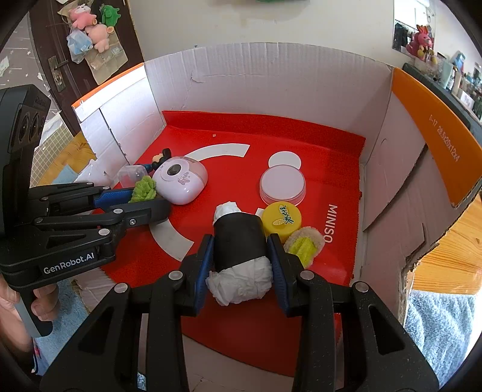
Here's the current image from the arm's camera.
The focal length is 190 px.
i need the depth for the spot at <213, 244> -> The spot at <213, 244> is at a depth of 11.1cm.
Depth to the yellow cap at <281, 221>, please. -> The estimated depth of the yellow cap at <281, 221> from the camera is 12.5cm.
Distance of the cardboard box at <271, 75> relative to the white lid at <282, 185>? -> The direct distance between the white lid at <282, 185> and the cardboard box at <271, 75> works out to 10.4cm.
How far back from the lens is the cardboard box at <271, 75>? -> From the lens, the cardboard box at <271, 75> is about 14.9cm away.
